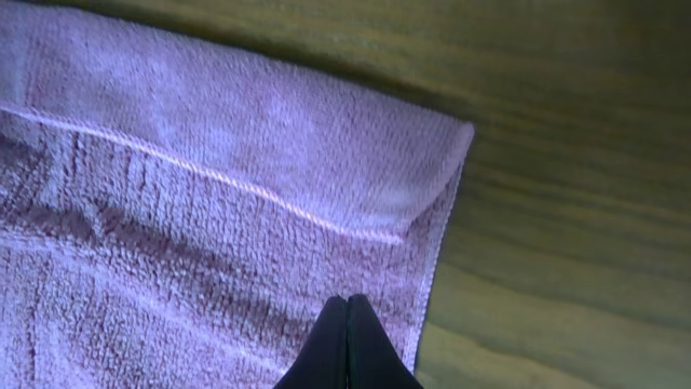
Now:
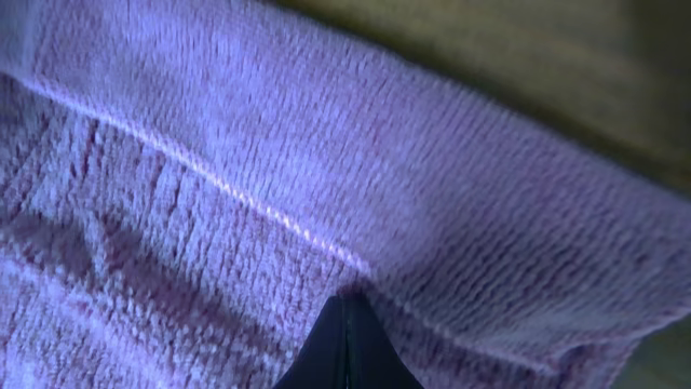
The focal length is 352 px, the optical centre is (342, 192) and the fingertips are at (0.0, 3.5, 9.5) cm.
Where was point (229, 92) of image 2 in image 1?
[166, 96]
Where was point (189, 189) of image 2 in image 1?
[152, 169]
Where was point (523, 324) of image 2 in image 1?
[371, 207]
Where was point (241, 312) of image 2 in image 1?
[201, 247]
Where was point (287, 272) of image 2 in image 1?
[229, 213]
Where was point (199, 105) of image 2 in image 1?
[148, 109]
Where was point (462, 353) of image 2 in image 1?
[350, 244]
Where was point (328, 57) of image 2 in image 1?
[222, 63]
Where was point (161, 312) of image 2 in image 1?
[144, 253]
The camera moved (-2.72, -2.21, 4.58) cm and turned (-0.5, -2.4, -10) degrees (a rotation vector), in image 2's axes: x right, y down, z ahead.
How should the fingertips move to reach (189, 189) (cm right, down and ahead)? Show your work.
Match in image 1: (152, 169)
Lens distortion: small
With the camera's turn undone = (152, 169) rotated by (0.5, 2.4, 10) degrees = (177, 136)
Shift in y = 136 - 189 = -53 px
Pixels from centre = 136 - 192 = -56 px
Depth = (focal length × move down - pixels from centre × move ahead) / shift = (352 × (-2.21) - (-56) × 4.58) / (-53) = (-777.92 - (-256.48)) / (-53) = -521.44 / (-53) = 9.8 cm
Right of the camera = (x - centre x) × depth / focal length = (189 - 342) × 9.8 / 352 = -4.3 cm
Down from the camera = (y - centre y) × depth / focal length = (189 - 192) × 9.8 / 352 = -0.1 cm
Offset = (right, down, depth) - fingertips = (-4.3, -0.1, 9.8) - (0.0, 3.5, 9.5) = (-4.3, -3.6, 0.3) cm
Would the fingertips close on that exact spot? no
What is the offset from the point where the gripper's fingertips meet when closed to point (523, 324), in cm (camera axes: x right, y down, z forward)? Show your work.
Match in image 1: (371, 207)
Lens distortion: small
With the camera's turn undone = (371, 207) rotated by (0.5, 2.4, 10) degrees = (383, 210)
Shift in x = 383 - 523 = -140 px
Pixels from centre = 383 - 342 = 41 px
Depth = (focal length × move right - pixels from centre × move ahead) / shift = (352 × (-2.72) - 41 × 4.58) / (-140) = (-957.44 - 187.78) / (-140) = -1145.22 / (-140) = 8.2 cm
Right of the camera = (x - centre x) × depth / focal length = (523 - 342) × 8.2 / 352 = 4.2 cm
Down from the camera = (y - centre y) × depth / focal length = (324 - 192) × 8.2 / 352 = 3.1 cm
Offset = (right, down, depth) - fingertips = (4.2, 3.1, 8.2) - (0.0, 3.5, 9.5) = (4.2, -0.4, -1.3) cm
Would the fingertips close on that exact spot? maybe
